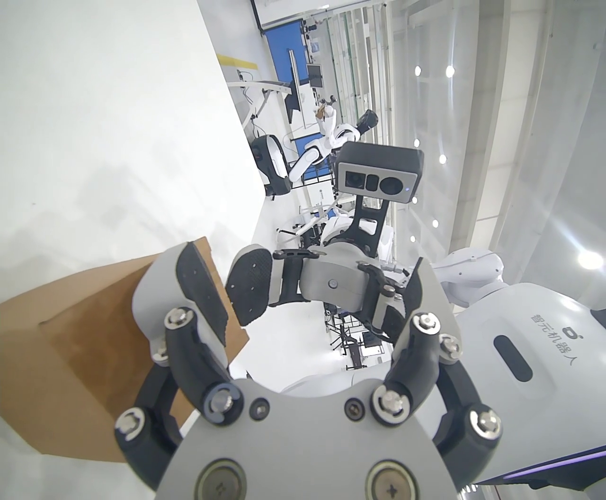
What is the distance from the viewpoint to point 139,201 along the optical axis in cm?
21.4

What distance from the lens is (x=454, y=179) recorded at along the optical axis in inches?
214.85

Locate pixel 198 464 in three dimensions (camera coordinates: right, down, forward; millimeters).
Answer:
(-25, 48, 47)

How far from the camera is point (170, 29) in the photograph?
0.314 m

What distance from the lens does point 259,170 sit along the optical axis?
100.81 inches

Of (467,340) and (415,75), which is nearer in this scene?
(467,340)

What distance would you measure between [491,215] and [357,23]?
548.3 centimetres

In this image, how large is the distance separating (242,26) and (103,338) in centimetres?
470.1

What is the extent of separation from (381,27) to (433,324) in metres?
7.080

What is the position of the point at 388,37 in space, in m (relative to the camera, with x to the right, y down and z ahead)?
(1.784, -4.812, 4.814)

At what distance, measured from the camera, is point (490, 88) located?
151.43 inches

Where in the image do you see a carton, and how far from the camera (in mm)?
(81, 340), 83 mm

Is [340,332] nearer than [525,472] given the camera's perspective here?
No

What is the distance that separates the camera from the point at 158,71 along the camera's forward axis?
27.5 centimetres

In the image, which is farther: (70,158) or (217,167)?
(217,167)

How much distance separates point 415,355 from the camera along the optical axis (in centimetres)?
7.1

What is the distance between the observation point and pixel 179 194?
0.908ft

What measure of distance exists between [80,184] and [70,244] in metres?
0.048
